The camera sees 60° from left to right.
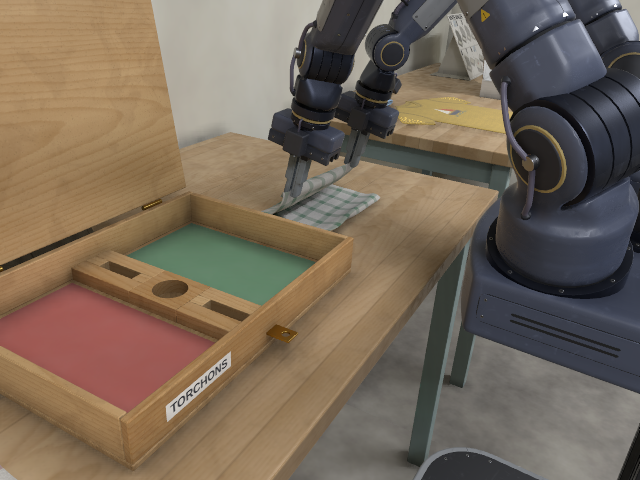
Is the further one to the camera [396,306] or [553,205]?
[396,306]

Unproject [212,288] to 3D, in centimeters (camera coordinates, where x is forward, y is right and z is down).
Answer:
(74.9, -14.4, 6.5)

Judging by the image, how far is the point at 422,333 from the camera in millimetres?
2150

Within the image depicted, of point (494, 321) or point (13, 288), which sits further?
point (13, 288)

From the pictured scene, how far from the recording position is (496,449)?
5.388ft

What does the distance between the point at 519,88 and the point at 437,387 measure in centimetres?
104.2

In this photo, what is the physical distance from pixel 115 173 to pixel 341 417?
3.760 ft

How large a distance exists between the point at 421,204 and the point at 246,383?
2.081 ft

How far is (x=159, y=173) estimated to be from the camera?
915mm

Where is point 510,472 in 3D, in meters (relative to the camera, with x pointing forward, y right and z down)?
(1.240, 0.422, 0.515)

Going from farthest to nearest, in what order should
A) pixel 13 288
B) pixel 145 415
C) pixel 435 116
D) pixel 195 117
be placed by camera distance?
1. pixel 435 116
2. pixel 195 117
3. pixel 13 288
4. pixel 145 415

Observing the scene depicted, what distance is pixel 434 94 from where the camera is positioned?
7.189 ft

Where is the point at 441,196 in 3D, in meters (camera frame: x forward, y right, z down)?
(1.187, 0.258, -0.092)

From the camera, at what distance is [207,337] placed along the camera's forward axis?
0.68 metres

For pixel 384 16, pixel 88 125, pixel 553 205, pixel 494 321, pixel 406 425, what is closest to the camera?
pixel 553 205

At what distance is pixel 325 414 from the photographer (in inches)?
23.53

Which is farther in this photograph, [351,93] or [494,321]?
[351,93]

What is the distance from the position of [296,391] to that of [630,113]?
1.413 feet

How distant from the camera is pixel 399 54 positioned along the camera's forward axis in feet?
3.17

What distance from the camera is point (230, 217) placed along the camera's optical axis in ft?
3.07

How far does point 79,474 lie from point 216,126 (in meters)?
1.14

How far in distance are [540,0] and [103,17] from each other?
0.59 metres

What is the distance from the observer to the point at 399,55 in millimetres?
966
